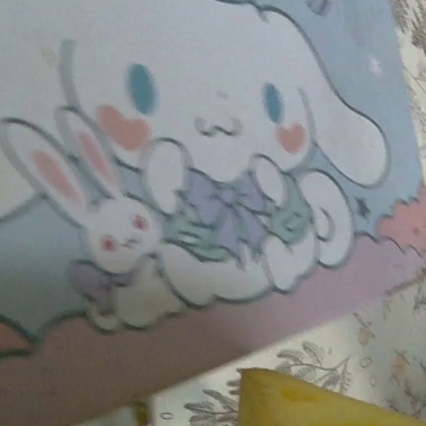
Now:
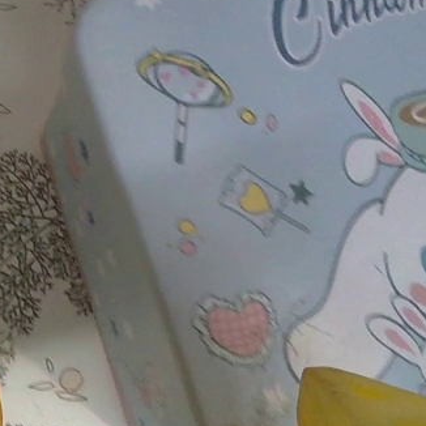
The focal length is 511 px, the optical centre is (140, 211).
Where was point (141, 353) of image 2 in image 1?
out of view
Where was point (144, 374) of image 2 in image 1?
out of view
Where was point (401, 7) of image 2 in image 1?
out of view
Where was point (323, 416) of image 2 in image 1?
on the gripper
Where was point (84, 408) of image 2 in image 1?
out of view
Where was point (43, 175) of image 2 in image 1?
out of view
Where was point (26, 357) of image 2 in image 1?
out of view
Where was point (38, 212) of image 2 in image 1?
out of view
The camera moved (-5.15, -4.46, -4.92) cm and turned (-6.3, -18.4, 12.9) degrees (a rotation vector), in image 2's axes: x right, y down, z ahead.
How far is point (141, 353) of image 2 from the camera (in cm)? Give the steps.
In image 1: out of view, so can't triangulate
Depth by eye: about 12.5 cm
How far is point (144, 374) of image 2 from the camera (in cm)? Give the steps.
In image 1: out of view, so can't triangulate
Depth by eye: about 12.8 cm
